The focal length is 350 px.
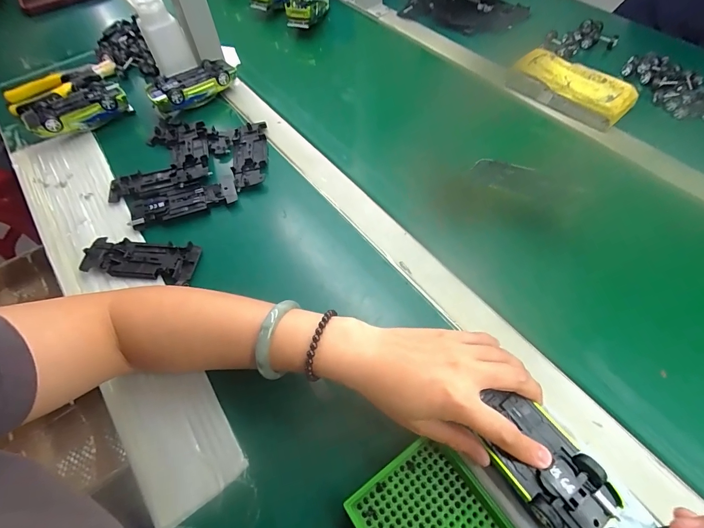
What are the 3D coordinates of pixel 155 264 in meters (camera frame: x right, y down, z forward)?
(-0.218, 0.001, 0.390)

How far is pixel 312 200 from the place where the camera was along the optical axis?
0.429 meters

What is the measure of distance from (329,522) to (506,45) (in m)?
0.867

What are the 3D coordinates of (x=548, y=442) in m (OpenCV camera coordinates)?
(0.140, 0.127, 0.250)

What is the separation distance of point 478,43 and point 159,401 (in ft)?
2.616

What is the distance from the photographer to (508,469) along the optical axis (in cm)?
24.2

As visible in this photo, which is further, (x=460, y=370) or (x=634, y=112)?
(x=634, y=112)

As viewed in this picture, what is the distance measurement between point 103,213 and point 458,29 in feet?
2.145

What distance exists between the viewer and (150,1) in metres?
0.503

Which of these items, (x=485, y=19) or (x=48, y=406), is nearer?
(x=48, y=406)

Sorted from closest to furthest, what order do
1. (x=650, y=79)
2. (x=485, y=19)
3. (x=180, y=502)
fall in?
(x=180, y=502) → (x=650, y=79) → (x=485, y=19)

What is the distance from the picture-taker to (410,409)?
24.3cm

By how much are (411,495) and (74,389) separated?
26.5 centimetres

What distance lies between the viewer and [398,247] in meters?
0.398

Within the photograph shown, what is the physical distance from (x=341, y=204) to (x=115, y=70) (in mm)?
486

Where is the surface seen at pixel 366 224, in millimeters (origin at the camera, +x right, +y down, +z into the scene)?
(17, -47, 420)

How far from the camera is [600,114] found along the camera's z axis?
474 mm

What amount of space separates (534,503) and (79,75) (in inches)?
32.05

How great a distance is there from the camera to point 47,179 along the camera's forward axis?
18.27 inches

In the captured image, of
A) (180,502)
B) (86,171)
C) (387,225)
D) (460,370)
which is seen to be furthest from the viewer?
(86,171)

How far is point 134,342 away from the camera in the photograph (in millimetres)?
287

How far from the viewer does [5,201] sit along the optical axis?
93.7 centimetres

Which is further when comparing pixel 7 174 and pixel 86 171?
pixel 7 174
